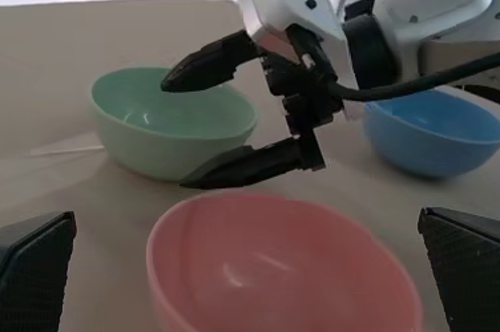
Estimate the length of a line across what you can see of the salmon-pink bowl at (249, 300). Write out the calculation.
Real size ≈ 12.2 cm
Edge pixels: (151, 288), (422, 321)
Size in the image = sqrt((422 - 151)^2 + (321 - 288)^2) = 273 px
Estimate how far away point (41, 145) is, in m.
0.420
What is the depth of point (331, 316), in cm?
28.7
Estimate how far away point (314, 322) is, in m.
0.287
